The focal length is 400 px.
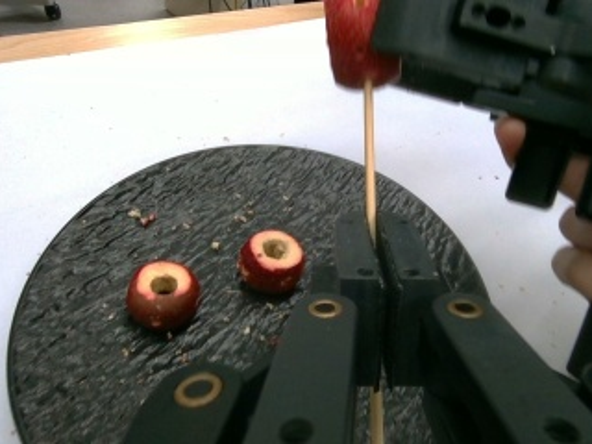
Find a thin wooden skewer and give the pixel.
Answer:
(367, 150)

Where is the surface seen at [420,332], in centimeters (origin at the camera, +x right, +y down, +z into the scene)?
(2.4, 2.1, 7.5)

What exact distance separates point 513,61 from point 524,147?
5.6cm

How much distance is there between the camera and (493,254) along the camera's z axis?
247 millimetres

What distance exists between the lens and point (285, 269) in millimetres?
187

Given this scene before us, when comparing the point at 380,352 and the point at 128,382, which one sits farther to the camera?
the point at 128,382

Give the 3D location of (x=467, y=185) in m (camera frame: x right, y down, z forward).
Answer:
(0.129, -0.027, 0.292)

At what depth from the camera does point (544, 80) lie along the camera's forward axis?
0.307 ft

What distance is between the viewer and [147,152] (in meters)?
0.276

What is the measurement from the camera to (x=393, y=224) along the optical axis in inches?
3.75

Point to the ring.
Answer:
(357,41)

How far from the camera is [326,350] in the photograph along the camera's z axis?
0.060m

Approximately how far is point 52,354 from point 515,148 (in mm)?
191

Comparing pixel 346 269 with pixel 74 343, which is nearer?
pixel 346 269

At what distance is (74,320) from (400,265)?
0.148 meters

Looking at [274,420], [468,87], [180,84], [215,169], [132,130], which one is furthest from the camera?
[180,84]

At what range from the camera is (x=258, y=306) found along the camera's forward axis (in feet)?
0.637

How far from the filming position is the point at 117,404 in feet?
0.500

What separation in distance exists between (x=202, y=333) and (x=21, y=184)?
0.151m
